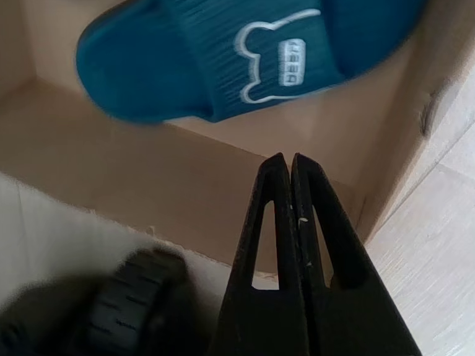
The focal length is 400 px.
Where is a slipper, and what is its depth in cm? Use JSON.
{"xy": [250, 31], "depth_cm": 23.1}
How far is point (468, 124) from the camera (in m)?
0.289
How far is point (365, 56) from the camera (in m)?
0.250
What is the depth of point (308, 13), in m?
0.223
